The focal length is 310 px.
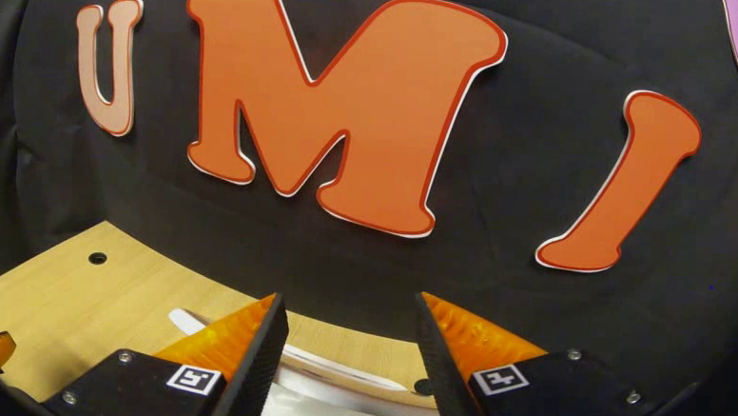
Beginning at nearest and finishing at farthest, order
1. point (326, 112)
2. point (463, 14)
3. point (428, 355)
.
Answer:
point (428, 355) < point (463, 14) < point (326, 112)

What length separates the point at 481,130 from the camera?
274mm

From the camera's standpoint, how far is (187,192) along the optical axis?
0.432m

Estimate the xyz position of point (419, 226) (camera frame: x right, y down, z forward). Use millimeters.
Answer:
(60, 25, 356)

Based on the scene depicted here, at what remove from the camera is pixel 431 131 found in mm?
279

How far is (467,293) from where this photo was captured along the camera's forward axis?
42.6 cm

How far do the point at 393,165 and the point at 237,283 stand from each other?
45.7 centimetres

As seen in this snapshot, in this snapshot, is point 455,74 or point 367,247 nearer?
point 455,74

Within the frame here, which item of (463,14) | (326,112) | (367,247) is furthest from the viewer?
(367,247)

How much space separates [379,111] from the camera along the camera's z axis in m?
0.277

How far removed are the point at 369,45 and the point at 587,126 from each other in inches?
9.36

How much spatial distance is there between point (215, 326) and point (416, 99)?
0.836 ft

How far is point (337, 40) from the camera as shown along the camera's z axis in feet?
0.801

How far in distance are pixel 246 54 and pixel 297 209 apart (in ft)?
0.740

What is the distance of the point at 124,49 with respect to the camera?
285 millimetres

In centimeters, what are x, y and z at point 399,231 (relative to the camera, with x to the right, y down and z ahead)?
(3.7, 3.3, 36.7)

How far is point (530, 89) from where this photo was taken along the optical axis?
23.8 cm

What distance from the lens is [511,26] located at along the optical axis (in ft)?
0.674

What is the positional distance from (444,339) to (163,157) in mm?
482

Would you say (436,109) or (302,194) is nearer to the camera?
(436,109)

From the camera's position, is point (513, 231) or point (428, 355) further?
point (513, 231)

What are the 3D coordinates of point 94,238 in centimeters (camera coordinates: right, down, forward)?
(-75.8, 13.4, 59.2)

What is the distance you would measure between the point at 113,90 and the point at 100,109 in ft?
0.298
